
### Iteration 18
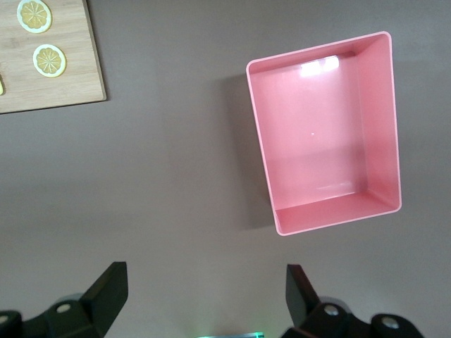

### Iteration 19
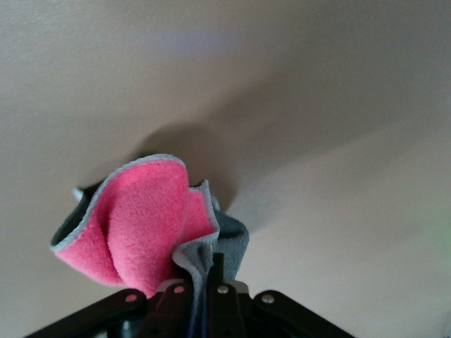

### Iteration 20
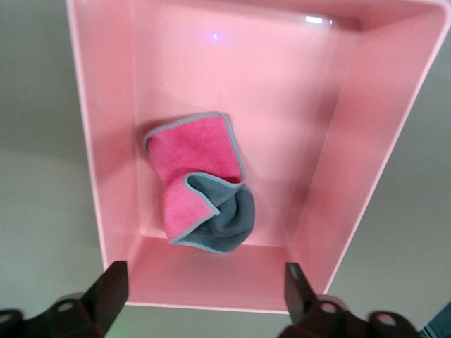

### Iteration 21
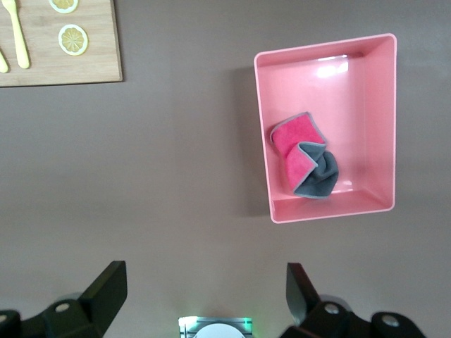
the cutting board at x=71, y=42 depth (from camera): 550 mm.
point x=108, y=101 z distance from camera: 595 mm.
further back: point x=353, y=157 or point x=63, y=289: Point x=63, y=289.
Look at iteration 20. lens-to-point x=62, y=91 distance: 290 mm.
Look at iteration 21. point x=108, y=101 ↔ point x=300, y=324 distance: 610 mm.
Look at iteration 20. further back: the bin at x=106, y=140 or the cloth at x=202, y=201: The cloth.
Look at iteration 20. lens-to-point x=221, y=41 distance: 269 mm.
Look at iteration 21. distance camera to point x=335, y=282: 684 mm.
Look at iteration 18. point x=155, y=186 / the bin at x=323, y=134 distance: 377 mm.
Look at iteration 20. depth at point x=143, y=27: 260 mm.
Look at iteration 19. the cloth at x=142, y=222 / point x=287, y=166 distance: 118 mm.
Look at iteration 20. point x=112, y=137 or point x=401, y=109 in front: Point x=401, y=109.
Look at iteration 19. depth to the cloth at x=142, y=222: 157 mm.
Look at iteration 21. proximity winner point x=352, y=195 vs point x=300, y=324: Point x=300, y=324.
